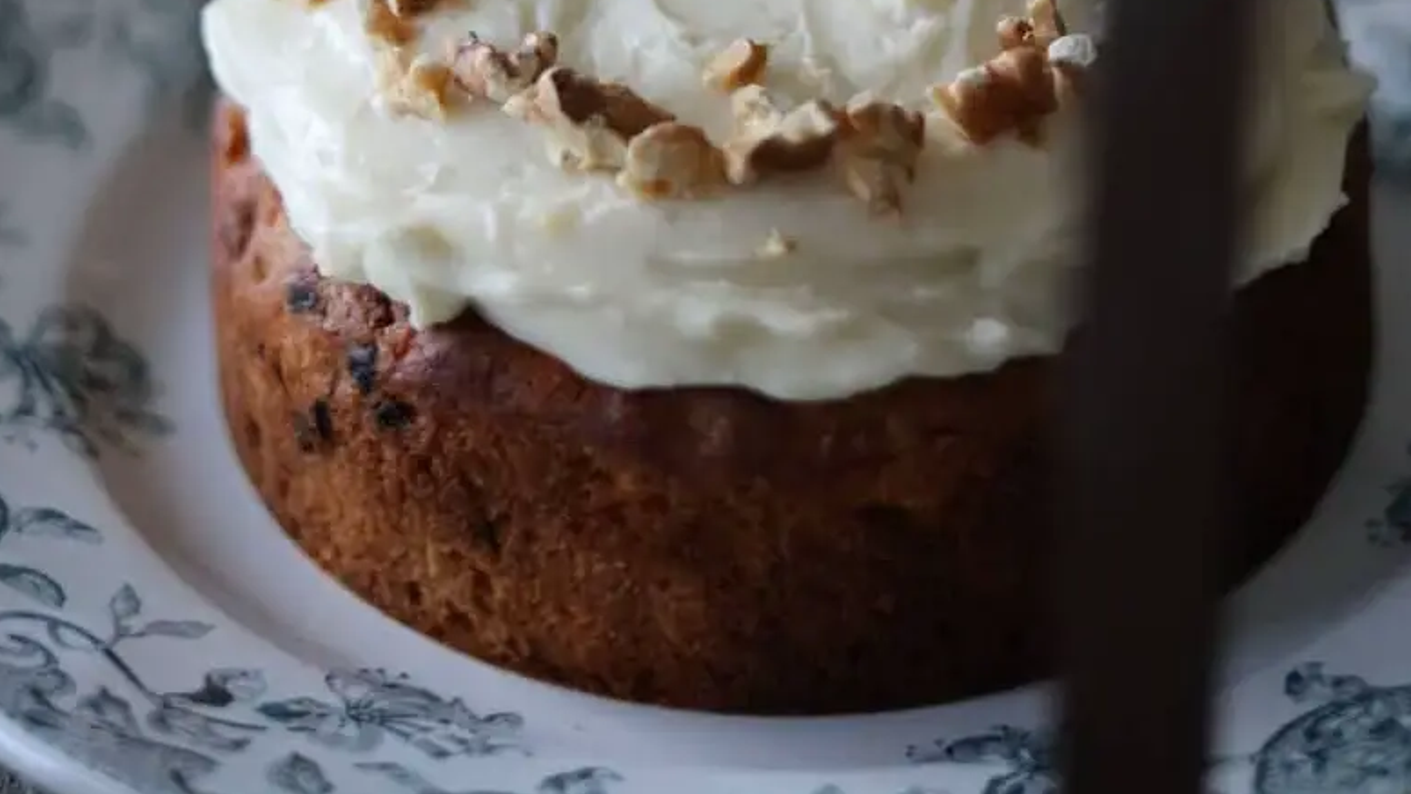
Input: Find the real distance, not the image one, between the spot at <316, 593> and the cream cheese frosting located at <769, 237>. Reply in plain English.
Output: They're about 8.5 cm apart.
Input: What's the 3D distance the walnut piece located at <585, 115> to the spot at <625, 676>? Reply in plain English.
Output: Around 7.2 cm, point to point.
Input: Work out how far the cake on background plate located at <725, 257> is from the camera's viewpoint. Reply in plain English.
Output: It's about 56.5 cm away.
